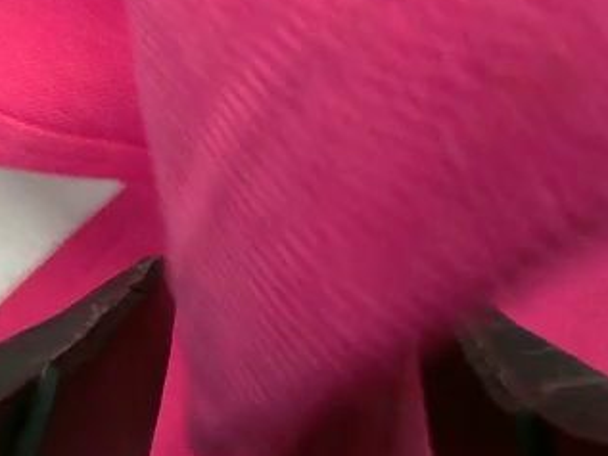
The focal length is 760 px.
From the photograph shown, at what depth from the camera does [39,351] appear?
0.318ft

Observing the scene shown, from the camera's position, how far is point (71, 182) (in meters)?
0.29

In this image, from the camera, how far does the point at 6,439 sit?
77 millimetres

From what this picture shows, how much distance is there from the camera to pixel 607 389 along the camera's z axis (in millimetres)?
84

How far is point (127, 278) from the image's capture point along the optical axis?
0.434ft

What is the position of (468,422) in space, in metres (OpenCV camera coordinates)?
(0.021, 0.025, 0.097)

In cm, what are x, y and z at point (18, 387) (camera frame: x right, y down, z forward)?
(-3.1, 1.8, 8.4)

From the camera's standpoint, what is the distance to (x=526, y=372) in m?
0.09

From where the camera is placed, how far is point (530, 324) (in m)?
0.29

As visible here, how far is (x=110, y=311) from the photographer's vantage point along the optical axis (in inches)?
4.47

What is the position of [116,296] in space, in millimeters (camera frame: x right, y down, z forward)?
(-30, 11, 121)

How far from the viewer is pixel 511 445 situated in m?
0.08
